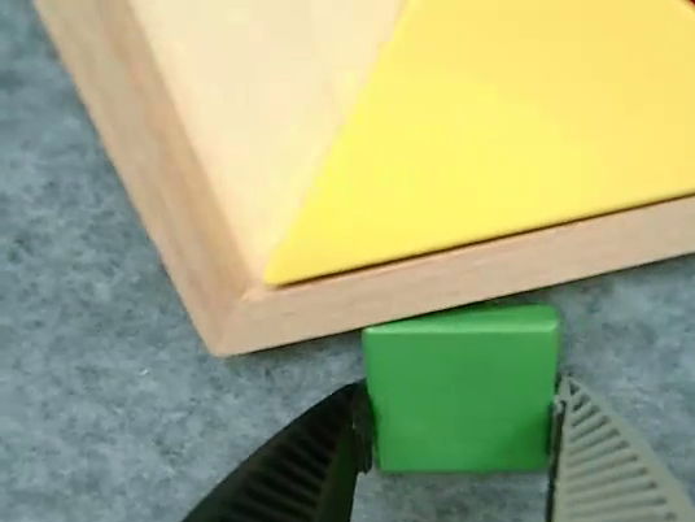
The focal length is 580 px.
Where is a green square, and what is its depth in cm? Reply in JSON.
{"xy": [459, 382], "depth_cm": 11.1}
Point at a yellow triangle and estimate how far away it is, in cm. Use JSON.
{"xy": [506, 117], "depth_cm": 8.7}
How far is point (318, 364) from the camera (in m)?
0.118
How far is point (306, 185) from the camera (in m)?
0.098
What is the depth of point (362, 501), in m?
0.136
